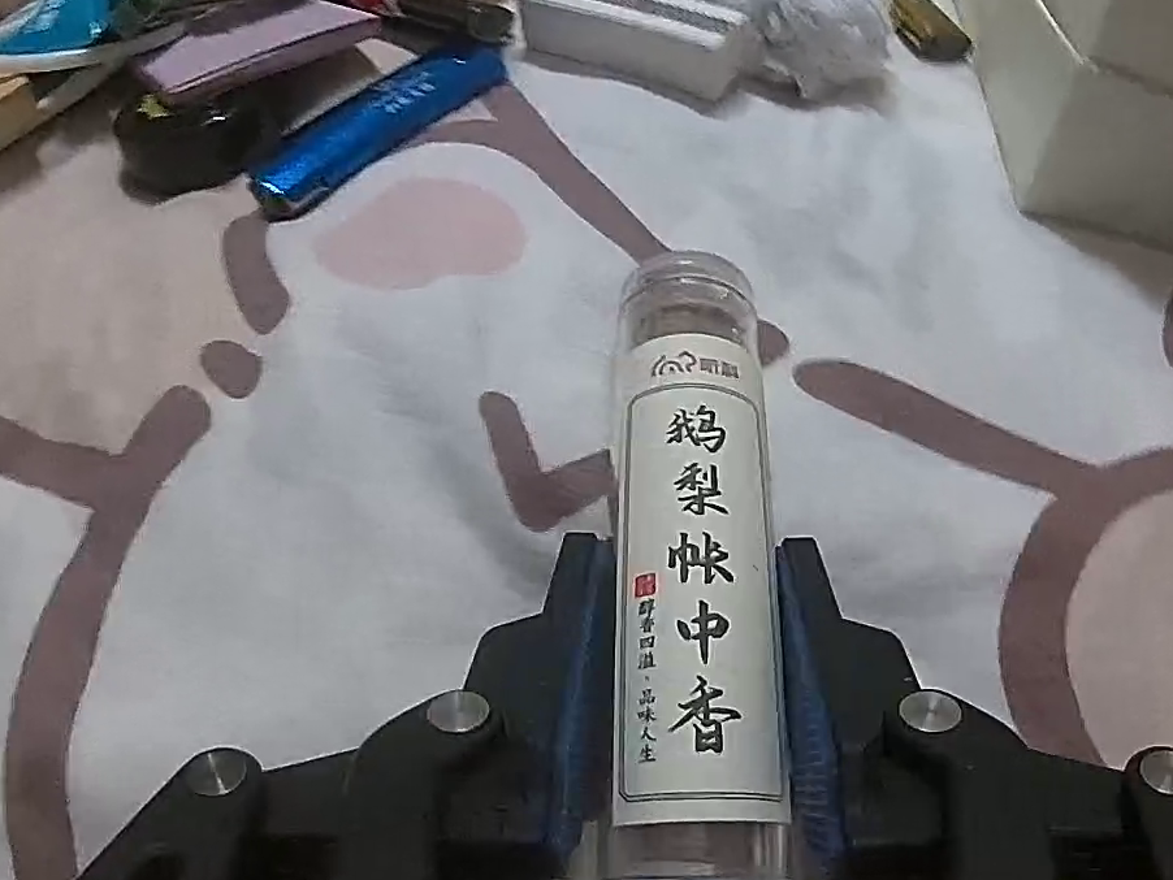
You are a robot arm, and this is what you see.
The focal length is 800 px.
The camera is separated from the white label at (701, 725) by 4 inches.
